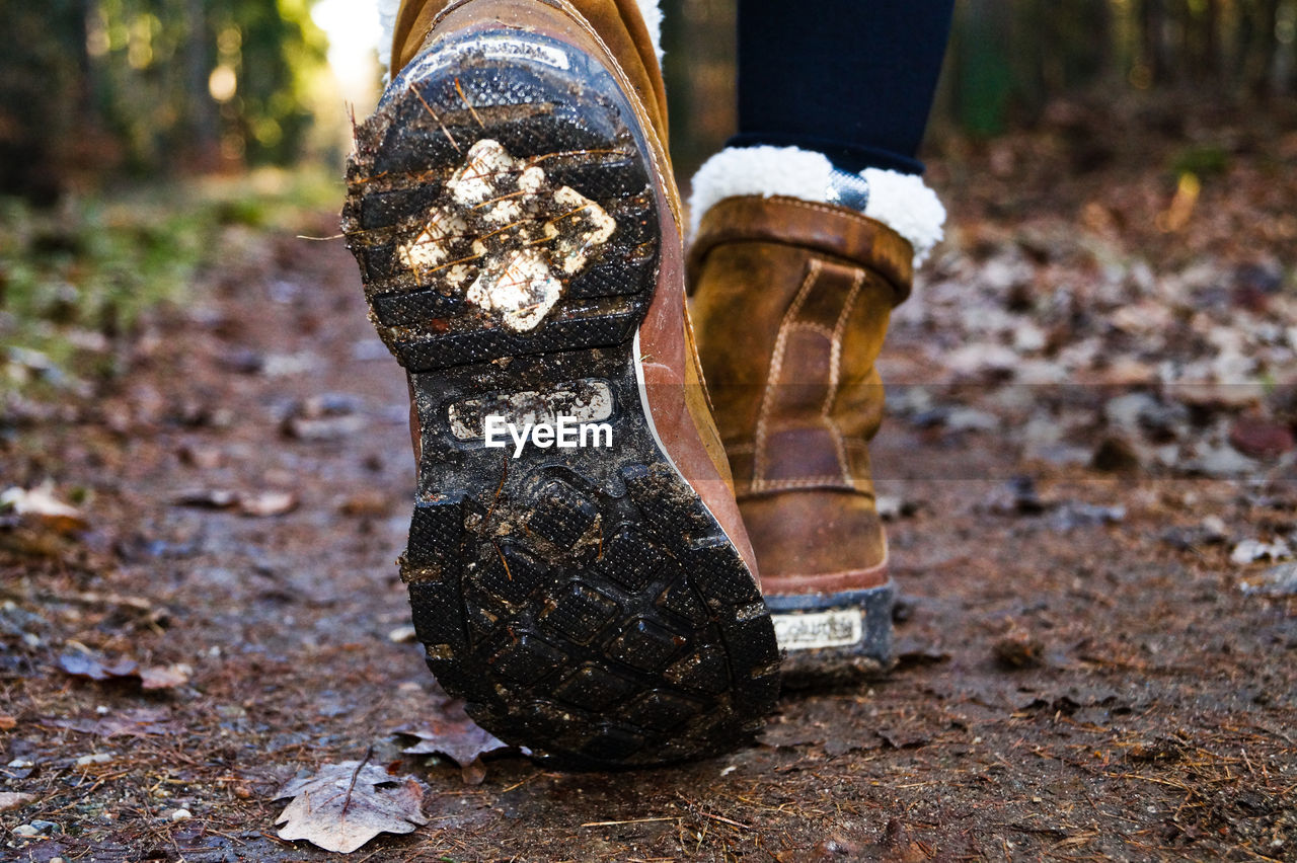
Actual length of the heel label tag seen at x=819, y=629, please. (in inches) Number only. 1.3
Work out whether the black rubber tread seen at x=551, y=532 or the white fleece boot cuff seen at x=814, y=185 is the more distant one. white fleece boot cuff
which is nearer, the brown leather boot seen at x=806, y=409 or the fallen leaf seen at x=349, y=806 fallen leaf
